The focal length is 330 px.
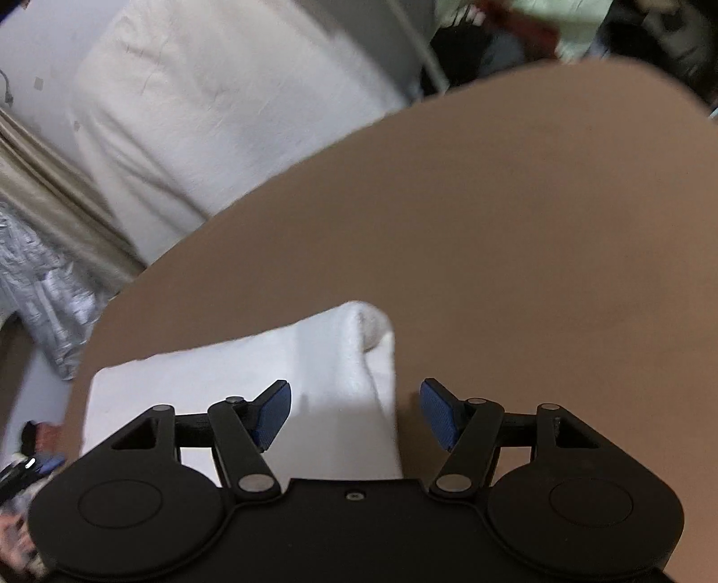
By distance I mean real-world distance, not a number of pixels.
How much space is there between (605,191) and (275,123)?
63.5 cm

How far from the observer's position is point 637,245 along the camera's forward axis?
17.3 centimetres

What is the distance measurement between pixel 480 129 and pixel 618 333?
0.276 m

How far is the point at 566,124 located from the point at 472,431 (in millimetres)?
337

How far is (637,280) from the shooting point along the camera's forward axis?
0.542 ft

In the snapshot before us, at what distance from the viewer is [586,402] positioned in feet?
0.510

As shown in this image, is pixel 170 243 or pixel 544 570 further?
pixel 170 243

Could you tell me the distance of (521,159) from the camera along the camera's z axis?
0.270 meters

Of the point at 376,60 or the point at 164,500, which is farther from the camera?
the point at 376,60

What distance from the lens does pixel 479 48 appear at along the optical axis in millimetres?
547

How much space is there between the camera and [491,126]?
0.323 m

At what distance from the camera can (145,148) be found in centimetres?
62.5

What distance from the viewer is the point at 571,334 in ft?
0.590

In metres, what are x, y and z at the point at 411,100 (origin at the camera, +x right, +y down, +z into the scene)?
(0.124, -0.497, 0.693)

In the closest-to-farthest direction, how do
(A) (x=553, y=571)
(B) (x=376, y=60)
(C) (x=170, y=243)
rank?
(A) (x=553, y=571) → (B) (x=376, y=60) → (C) (x=170, y=243)

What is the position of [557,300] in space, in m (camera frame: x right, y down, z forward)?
(0.128, -0.006, 0.195)

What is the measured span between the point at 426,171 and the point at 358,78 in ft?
1.373

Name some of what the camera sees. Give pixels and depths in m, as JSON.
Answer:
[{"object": "brown counter", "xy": [516, 215], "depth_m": 0.245}]
